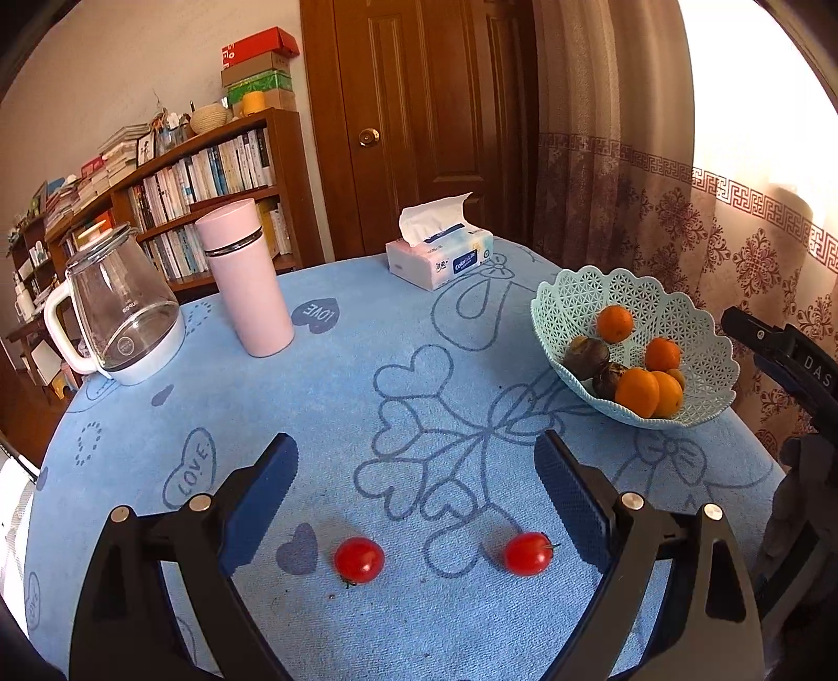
- Suppose the red tomato at (359, 559) is moved to where the orange at (638, 391) now sits. Which way does it go in the image, left or right?
= right
- Suppose a coordinate system puts the red tomato at (359, 559) at a lower x than the orange at (638, 391). Toward which image side, right or left, does x increase?
= right
- Stitching this image onto the right end of a panorama, would the mint lattice basket at (565, 308) sit nearer the stitch line than the far edge?
= no
- Photographed from the same distance, which would take up fewer pixels in the image, the tissue box at (449, 254) or the red tomato at (359, 559)?
= the red tomato
